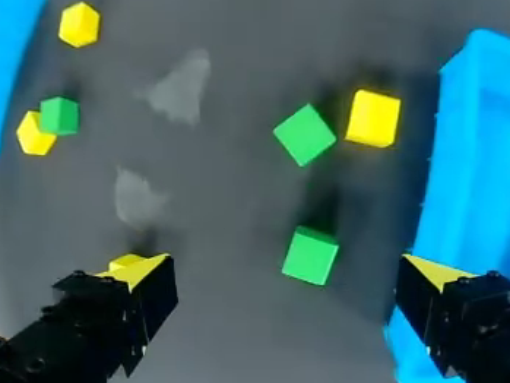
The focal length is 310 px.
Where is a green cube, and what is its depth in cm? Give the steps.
Location: (306, 136)
Edges: (291, 117), (319, 154)
Apparent size = √((319 - 291)² + (154 - 117)²) = 46 px
Physical size ≈ 2.9 cm
Depth = focal length · physical size / apparent size = 310 · 2.9 / 46 = 19.5 cm
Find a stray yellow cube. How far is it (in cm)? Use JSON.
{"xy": [35, 141], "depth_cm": 21.5}
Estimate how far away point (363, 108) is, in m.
0.192
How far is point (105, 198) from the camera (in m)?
0.233
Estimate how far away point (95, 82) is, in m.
0.241
